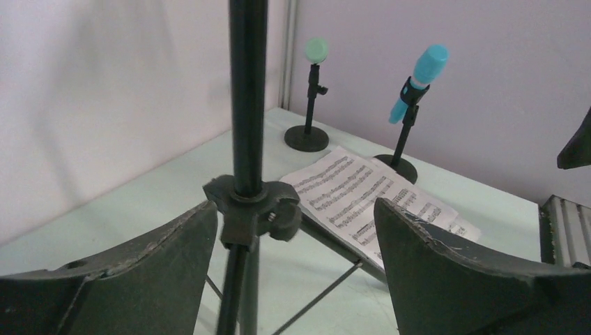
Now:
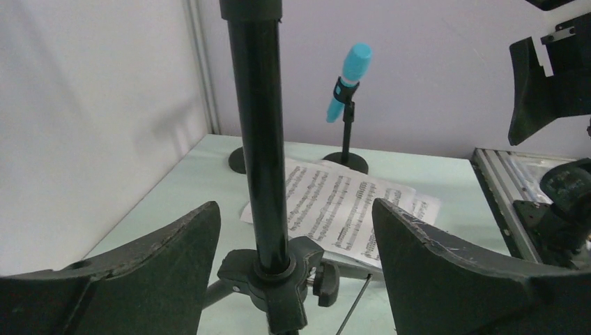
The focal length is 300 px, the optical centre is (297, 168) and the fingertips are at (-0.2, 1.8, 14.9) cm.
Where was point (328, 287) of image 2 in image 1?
[283, 222]
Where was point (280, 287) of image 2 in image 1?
[243, 209]
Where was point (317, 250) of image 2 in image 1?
[292, 197]
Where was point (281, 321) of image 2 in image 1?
[232, 233]
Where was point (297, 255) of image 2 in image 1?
[271, 192]
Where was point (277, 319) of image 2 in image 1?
[229, 228]
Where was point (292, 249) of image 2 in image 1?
[269, 187]
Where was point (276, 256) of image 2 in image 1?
[248, 185]
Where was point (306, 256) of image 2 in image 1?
[279, 196]
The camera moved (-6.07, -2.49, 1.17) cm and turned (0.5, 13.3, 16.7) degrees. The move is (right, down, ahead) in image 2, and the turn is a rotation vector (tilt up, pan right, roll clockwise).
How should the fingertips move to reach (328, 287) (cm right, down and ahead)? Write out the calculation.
Match in image 1: (283, 222)
Lens distortion: small
Corrected for the turn = (283, 222) rotated by (-0.5, -13.3, -16.7) degrees = (230, 239)
Parallax in x = 230 - 328 = -98 px
Pixels from centre = 230 - 297 = -67 px
Depth = (focal length * move right - pixels from centre * move ahead) / parallax = (300 * (-6.07) - (-67) * 1.17) / (-98) = (-1821 - (-78.39)) / (-98) = -1742.61 / (-98) = 17.8 cm
Right of the camera = (x - centre x) * depth / focal length = (328 - 297) * 17.8 / 300 = 1.8 cm
Down from the camera = (y - centre y) * depth / focal length = (287 - 168) * 17.8 / 300 = 7.1 cm
From the fingertips = (right, down, depth) - fingertips = (1.8, 7.1, 17.8) - (-0.2, 1.8, 14.9) = (2.0, 5.3, 2.9) cm
Between the fingers? no
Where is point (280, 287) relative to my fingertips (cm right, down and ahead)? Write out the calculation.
Match in image 1: (243, 209)
Lens distortion: small
Corrected for the turn = (243, 209) rotated by (-0.5, -13.3, -16.7) degrees = (183, 240)
Parallax in x = 183 - 280 = -97 px
Pixels from centre = 183 - 297 = -114 px
Depth = (focal length * move right - pixels from centre * move ahead) / parallax = (300 * (-6.07) - (-114) * 1.17) / (-97) = (-1821 - (-133.38)) / (-97) = -1687.62 / (-97) = 17.4 cm
Right of the camera = (x - centre x) * depth / focal length = (280 - 297) * 17.4 / 300 = -1.0 cm
Down from the camera = (y - centre y) * depth / focal length = (287 - 168) * 17.4 / 300 = 6.9 cm
From the fingertips = (right, down, depth) - fingertips = (-1.0, 6.9, 17.4) - (-0.2, 1.8, 14.9) = (-0.8, 5.1, 2.5) cm
Between the fingers? no
